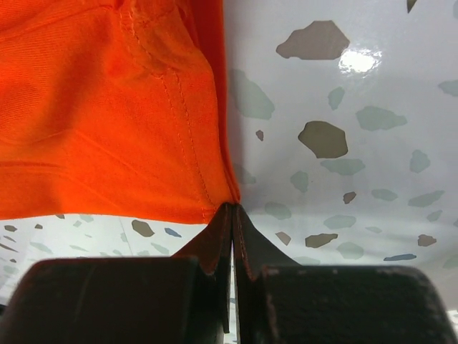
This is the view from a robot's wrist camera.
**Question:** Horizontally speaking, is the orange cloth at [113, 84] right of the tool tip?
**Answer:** no

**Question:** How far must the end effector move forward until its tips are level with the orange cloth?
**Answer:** 12 millimetres

